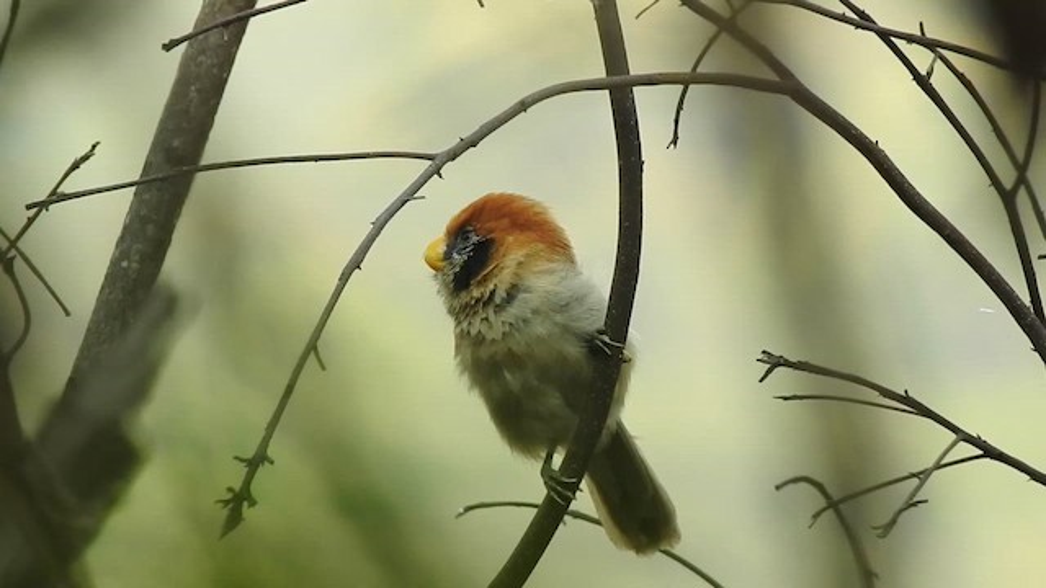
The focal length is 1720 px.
**Question:** What distance separates the thin branch seen at (409, 195) from the small perched bird seen at (543, 353) in centimeters? Number only.
**Answer:** 19.3

**Question:** Of the small perched bird seen at (543, 353) and the forked twig seen at (917, 489), which lies nearer to the camera?
**Answer:** forked twig

**Question:** What is the depth value of the spot at pixel (948, 195) in centimeters? Number only.
**Answer:** 97.3

**Question:** Tell me the distance between the camera and the thin branch seen at (409, 195). Answer in centimeters. Number only.
**Answer:** 64.4

